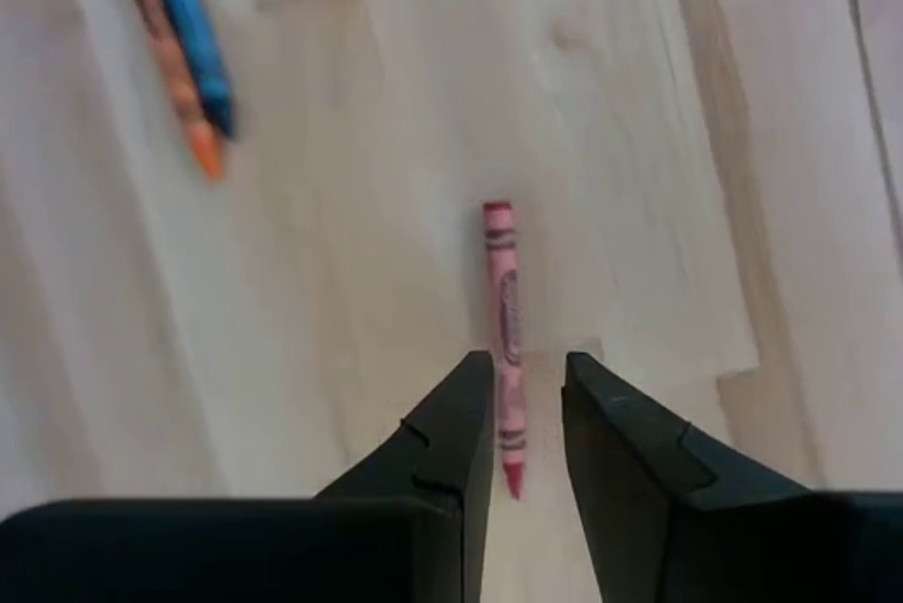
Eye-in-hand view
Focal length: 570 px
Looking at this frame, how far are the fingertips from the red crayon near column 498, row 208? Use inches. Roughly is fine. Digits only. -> 3
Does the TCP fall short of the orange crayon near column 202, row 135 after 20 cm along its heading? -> no
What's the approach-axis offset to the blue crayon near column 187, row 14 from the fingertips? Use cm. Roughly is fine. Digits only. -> 9
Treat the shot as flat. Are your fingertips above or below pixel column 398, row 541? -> above
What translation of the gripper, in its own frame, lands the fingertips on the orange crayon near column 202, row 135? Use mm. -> 97 left, 39 up, 81 forward
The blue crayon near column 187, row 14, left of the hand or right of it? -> left
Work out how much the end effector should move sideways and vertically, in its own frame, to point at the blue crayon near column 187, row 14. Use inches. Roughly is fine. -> 4 left, 3 up
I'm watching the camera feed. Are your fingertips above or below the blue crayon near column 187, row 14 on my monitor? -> below
